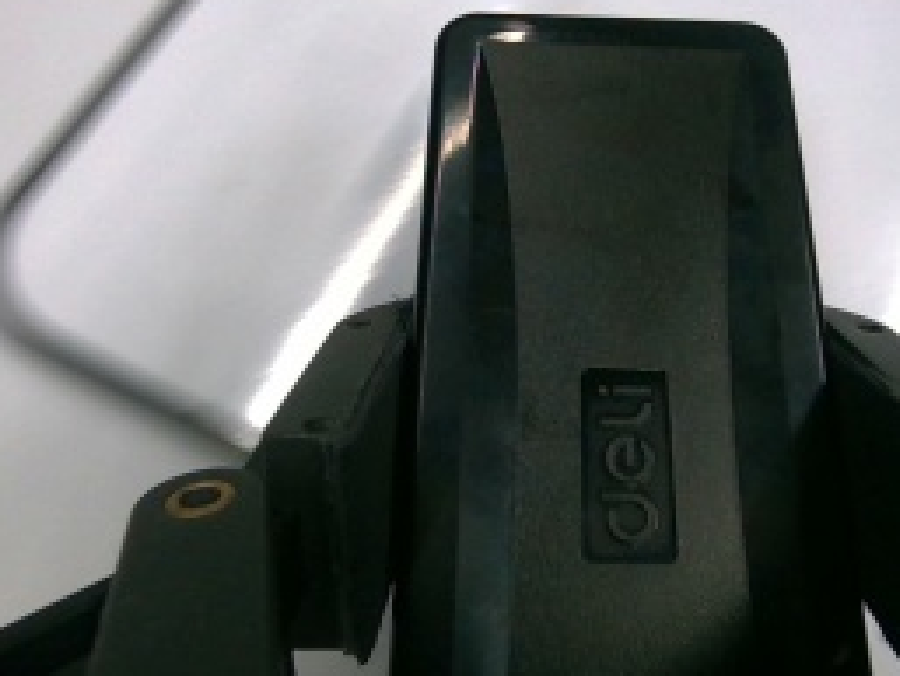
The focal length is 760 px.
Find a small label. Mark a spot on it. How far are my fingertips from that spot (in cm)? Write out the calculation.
Where the fingertips would meet: pixel (604, 362), depth: about 11.4 cm
Small label: pixel (625, 394), depth: about 7.9 cm
Forward = object depth - fingertip depth = 7.9 - 11.4 = -3.5 cm
Right of the fingertips: about -0.1 cm
Down from the fingertips: about 0.1 cm
Straight-line distance = sqrt(forward^2 + right^2 + down^2) = sqrt((-3.5)^2 + (-0.1)^2 + 0.1^2) = 3.5 cm
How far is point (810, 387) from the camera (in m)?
0.08
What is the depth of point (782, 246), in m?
0.09
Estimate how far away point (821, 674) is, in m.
0.07
